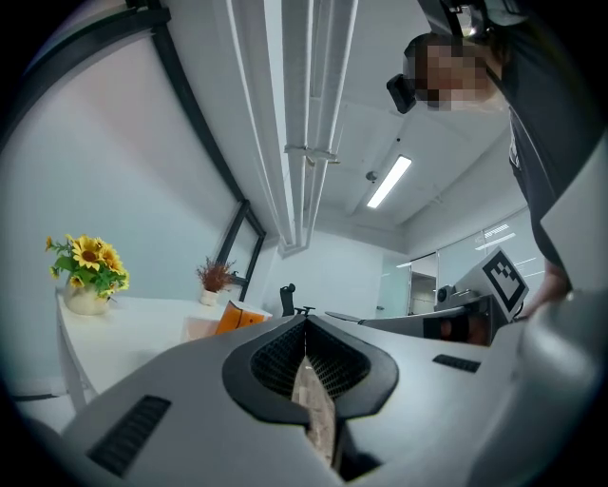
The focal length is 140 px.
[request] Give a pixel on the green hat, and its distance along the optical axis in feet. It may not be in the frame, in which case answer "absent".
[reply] absent
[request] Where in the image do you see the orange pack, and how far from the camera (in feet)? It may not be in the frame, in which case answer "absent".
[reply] <237, 317>, 0.8 ft
